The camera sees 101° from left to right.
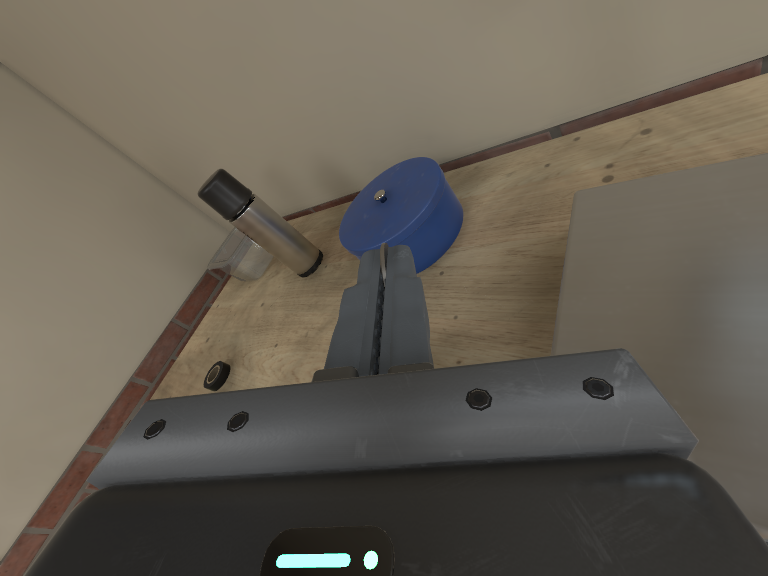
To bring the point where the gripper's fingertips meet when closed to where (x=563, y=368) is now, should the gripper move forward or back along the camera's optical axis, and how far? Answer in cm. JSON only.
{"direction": "back", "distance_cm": 9.3}

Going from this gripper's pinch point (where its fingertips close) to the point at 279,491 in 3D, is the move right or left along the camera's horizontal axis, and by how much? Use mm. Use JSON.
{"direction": "left", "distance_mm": 20}

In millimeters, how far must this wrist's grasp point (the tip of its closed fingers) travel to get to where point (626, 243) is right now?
190

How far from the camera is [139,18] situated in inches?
24.06

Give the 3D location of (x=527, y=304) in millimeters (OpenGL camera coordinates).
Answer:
(165, -19, -367)

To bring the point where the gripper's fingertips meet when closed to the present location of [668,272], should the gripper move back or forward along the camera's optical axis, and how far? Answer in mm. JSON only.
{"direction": "forward", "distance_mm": 50}

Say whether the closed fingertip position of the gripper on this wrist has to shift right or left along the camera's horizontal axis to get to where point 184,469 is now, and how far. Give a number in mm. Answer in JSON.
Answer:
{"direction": "left", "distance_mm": 41}

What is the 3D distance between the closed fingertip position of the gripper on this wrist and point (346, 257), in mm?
524

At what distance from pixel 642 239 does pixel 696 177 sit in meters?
0.060

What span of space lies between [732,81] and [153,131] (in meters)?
1.224

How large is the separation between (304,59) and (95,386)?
1157 mm

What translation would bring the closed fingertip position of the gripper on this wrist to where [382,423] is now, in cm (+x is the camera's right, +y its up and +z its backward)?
(-0.3, -3.7, 9.4)

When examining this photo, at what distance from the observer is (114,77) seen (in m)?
0.778

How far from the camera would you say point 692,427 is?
0.160m

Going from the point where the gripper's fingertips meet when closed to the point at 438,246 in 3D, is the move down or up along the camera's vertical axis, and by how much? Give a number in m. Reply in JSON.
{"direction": "up", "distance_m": 0.052}

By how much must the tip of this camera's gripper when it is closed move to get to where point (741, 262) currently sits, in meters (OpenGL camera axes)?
(0.205, 0.004, -0.031)

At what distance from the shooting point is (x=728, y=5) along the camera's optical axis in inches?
13.40

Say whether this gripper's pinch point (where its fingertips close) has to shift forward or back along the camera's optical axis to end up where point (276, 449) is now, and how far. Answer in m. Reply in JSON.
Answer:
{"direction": "back", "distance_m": 0.093}

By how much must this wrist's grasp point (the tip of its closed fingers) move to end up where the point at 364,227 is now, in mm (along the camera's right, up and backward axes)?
(-34, 85, -354)

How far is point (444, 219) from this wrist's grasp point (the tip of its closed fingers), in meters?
0.342
